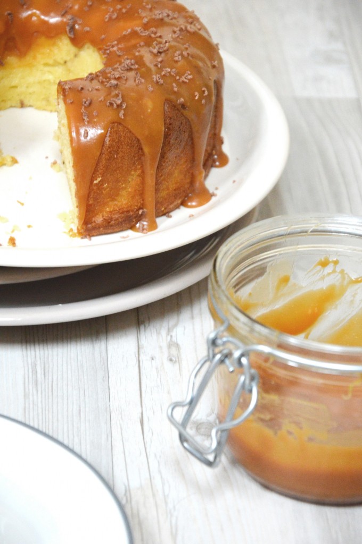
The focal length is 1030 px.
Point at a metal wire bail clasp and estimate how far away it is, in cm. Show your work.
Pixel: (194, 395)
Endpoints: (198, 458), (226, 319)
Apparent span = √((226 - 198)² + (458 - 319)²) = 142 px
Physical span ≈ 6.0 cm
Distance from the camera = focal length × physical span / apparent span = 1030 × 6.0 / 142 = 43.5 cm
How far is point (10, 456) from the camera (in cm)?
46.0
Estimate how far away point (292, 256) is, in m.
0.54
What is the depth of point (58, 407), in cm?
54.6
